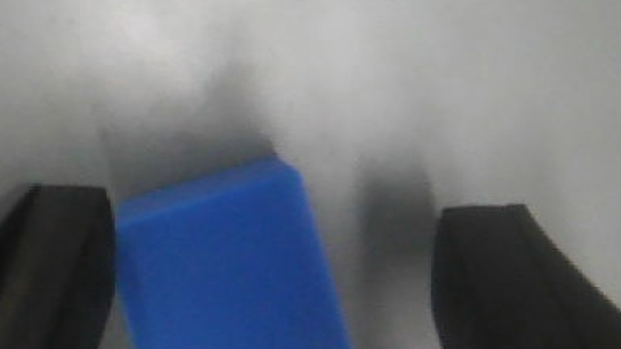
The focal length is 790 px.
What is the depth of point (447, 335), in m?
0.111
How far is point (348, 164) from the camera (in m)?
0.183
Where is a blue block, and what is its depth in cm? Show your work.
Location: (225, 287)
Edges: (128, 319), (324, 262)
Apparent size = sqrt((324 - 128)^2 + (319 - 262)^2) = 204 px
True size ≈ 3.5 cm
Distance from the camera = focal length * true size / apparent size = 790 * 3.5 / 204 = 13.6 cm
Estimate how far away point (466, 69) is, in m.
0.188
